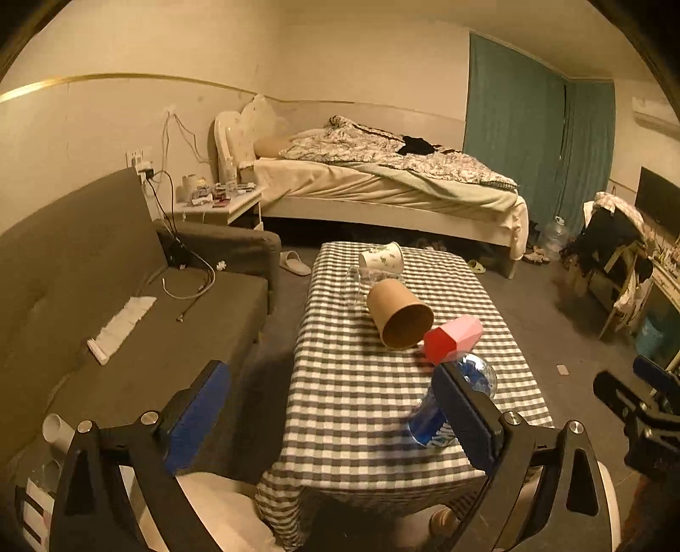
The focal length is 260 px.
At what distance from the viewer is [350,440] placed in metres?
0.267

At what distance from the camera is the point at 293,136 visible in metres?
1.790

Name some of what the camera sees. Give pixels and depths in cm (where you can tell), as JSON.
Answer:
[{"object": "brown paper cup", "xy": [400, 316]}, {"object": "blue-tinted clear cup", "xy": [482, 373]}, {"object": "cluttered nightstand", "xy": [217, 204], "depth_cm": 110.6}, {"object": "pink faceted cup", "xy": [453, 338], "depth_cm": 33.0}, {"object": "grey sofa", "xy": [106, 297], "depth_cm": 63.5}, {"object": "checked tablecloth", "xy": [361, 404], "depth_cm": 31.1}]

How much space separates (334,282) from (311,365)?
21.7cm

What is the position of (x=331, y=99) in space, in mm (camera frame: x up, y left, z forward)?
(2136, -15, 2348)

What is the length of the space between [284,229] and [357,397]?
5.540 ft

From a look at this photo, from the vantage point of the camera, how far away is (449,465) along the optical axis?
0.765 feet

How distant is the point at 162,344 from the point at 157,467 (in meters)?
0.718

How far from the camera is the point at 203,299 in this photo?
0.791 m

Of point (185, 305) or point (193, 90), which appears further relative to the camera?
point (193, 90)

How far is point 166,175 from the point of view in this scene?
3.367 feet

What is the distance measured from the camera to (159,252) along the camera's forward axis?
35.24 inches

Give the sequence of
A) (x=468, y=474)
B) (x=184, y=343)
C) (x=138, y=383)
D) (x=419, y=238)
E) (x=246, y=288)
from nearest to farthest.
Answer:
1. (x=468, y=474)
2. (x=138, y=383)
3. (x=184, y=343)
4. (x=246, y=288)
5. (x=419, y=238)

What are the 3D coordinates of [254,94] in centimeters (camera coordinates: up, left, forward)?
(168.9, 65.5, 172.0)

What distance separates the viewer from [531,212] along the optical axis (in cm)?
268.5

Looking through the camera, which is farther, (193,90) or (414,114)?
(414,114)

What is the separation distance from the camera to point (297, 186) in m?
1.511

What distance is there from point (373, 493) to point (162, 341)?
26.19 inches
